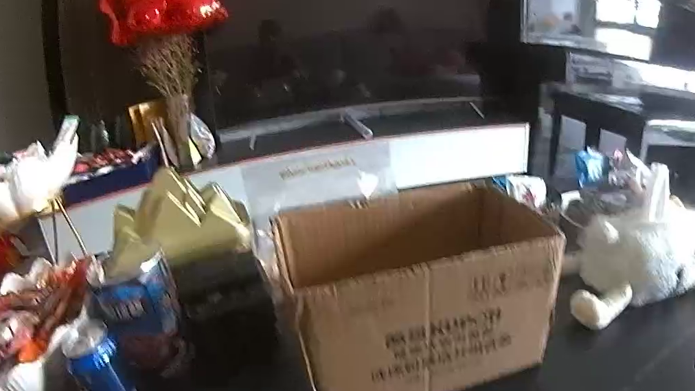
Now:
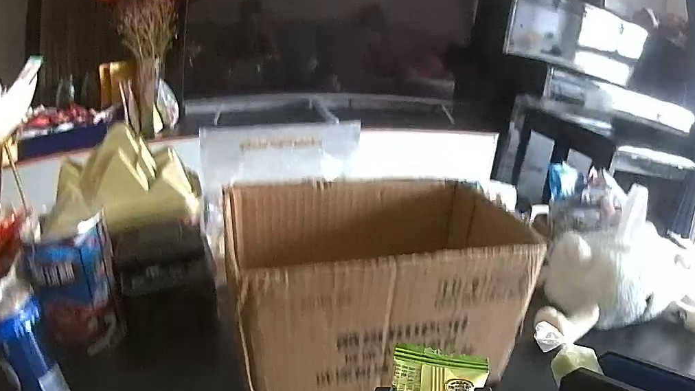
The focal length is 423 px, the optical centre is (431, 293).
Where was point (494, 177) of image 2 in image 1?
[529, 166]
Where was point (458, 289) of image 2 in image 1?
[488, 284]
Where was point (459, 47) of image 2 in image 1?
[478, 42]
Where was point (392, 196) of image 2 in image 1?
[424, 205]
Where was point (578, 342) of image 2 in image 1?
[614, 321]
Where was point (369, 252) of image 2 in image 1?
[410, 258]
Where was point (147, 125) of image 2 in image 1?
[185, 158]
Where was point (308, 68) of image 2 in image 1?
[336, 80]
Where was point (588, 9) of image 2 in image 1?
out of view
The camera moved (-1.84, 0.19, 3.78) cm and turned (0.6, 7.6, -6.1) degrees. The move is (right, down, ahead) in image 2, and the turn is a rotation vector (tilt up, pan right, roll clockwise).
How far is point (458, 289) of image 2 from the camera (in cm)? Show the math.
In image 1: (488, 284)
Lens distortion: small
Corrected for the turn = (488, 284) rotated by (-0.6, -7.6, 6.1) degrees = (432, 292)
Shift in x = 432 - 458 = -26 px
Pixels from centre = 432 - 431 = 1 px
Depth = (focal length × move right - pixels from centre × move ahead) / shift = (423 × (-1.84) - 1 × 3.78) / (-26) = (-778.32 - 3.78) / (-26) = -782.1 / (-26) = 30.1 cm
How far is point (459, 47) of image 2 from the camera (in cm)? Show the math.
In image 1: (478, 42)
Lens distortion: too large to triangulate
Estimated depth ≈ 160.8 cm
